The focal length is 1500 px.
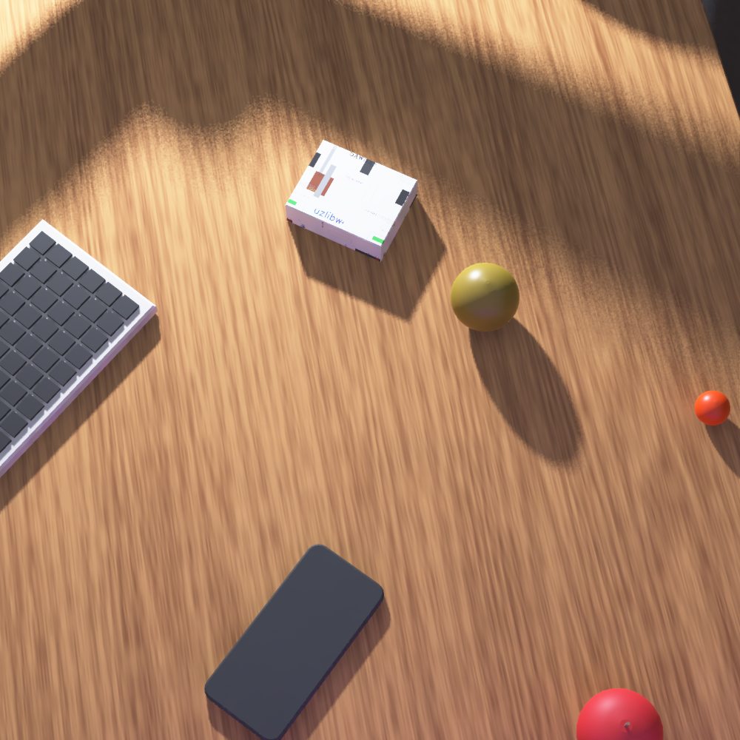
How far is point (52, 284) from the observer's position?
1249mm

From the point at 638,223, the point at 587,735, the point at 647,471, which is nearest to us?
the point at 587,735

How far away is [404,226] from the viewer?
1289 millimetres

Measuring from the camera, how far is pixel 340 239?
1.27m

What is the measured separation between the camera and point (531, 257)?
4.193 ft

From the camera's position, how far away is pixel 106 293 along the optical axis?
124.6 centimetres

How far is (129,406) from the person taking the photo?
1.23 metres

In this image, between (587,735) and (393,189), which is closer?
(587,735)

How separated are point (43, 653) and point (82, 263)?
0.33m

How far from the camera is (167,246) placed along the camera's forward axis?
1.28 meters

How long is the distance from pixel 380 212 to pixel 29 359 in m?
0.32

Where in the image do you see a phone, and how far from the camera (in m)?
(294,643), 1.143 m

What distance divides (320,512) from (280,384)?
0.377ft

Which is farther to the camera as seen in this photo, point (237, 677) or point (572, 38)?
point (572, 38)

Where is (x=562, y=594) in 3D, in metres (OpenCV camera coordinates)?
(0.149, 0.175, 1.166)

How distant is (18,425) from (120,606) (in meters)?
0.17

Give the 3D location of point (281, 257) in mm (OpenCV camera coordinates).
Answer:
(-75, -96, 1278)

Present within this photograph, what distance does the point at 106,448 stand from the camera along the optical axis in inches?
47.70
